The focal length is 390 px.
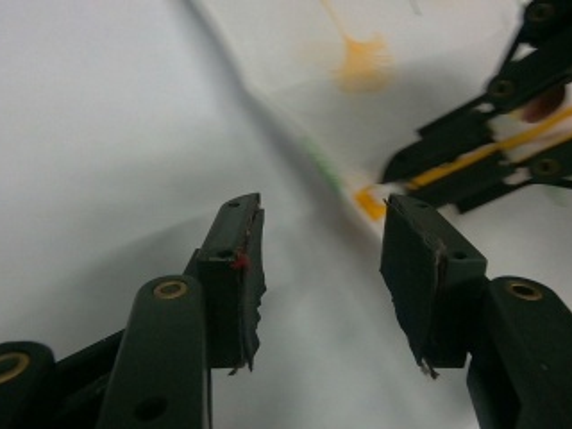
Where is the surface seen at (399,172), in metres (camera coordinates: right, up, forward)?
(0.044, 0.016, 0.149)

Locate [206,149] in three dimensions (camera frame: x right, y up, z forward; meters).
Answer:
(-0.033, 0.027, 0.160)

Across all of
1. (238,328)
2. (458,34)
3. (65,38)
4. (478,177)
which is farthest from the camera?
(458,34)

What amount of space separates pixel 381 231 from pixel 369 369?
0.057 m

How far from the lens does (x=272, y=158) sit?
16.9cm

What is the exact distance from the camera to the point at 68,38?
0.159 meters

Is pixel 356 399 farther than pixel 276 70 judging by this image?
No

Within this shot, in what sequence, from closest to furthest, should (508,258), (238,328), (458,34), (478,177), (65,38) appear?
(238,328)
(478,177)
(65,38)
(508,258)
(458,34)

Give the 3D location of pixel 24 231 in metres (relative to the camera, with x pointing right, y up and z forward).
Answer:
(-0.084, -0.005, 0.124)

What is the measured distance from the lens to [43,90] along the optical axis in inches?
5.73

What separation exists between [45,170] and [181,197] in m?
0.046

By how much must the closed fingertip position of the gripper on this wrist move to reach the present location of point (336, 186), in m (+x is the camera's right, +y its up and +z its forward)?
(0.012, 0.014, 0.060)

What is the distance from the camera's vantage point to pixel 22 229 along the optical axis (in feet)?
0.406

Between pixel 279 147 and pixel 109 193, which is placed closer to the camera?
pixel 109 193

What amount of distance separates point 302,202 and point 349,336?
57 millimetres

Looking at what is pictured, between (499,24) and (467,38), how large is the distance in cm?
4.7

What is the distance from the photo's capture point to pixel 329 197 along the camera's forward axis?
17.1 centimetres

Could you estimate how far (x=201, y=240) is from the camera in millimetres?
143

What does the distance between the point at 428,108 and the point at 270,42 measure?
0.308 ft

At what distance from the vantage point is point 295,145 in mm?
176

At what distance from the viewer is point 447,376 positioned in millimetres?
154

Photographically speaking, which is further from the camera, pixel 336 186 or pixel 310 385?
pixel 336 186

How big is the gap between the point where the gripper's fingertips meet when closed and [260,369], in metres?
0.057

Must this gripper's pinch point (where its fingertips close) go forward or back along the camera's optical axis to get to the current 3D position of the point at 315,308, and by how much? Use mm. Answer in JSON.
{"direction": "forward", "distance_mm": 36}

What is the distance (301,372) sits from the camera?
13.6 cm

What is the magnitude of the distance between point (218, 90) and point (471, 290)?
0.139m

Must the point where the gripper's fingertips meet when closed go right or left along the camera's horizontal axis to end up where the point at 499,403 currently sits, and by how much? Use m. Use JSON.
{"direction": "right", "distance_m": 0.024}
